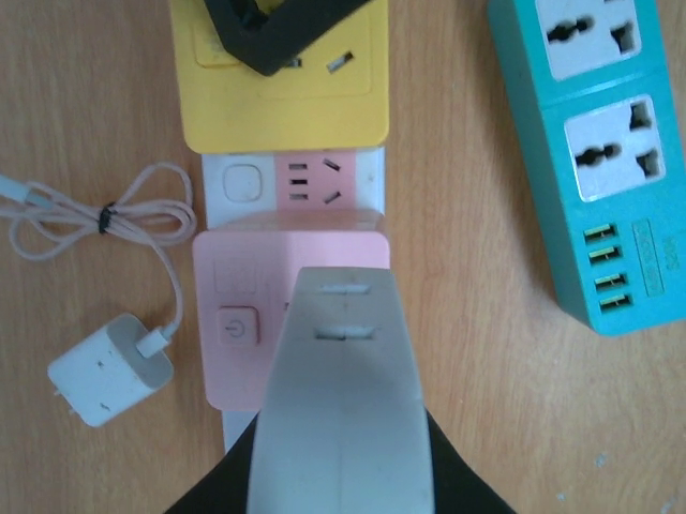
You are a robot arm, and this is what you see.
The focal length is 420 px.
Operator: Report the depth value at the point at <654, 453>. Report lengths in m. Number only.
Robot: 0.219
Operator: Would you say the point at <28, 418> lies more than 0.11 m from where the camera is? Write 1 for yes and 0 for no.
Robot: 1
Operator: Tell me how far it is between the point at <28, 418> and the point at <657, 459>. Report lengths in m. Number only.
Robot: 0.353
